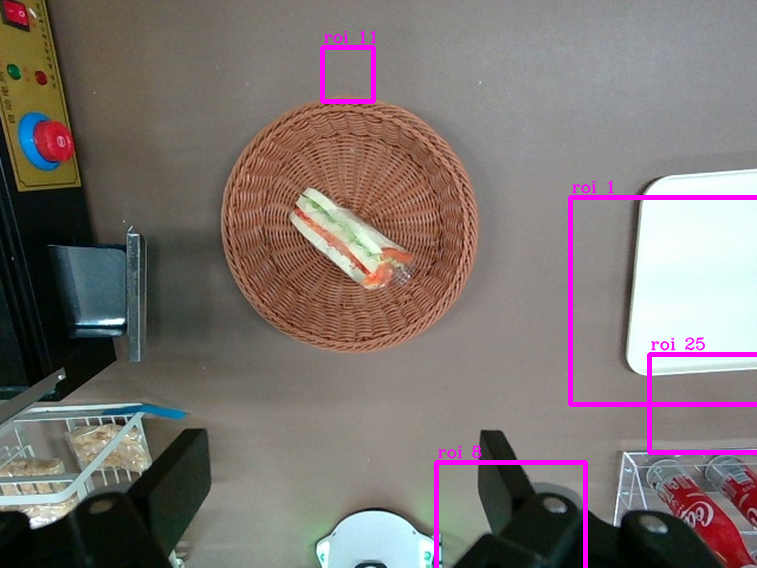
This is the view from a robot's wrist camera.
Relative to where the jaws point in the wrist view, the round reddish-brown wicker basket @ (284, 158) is 141 mm up.
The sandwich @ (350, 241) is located 337 mm from the end effector's fingertips.
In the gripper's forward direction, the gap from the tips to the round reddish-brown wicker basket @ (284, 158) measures 404 mm.
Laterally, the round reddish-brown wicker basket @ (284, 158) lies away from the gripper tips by 100 mm to the left.
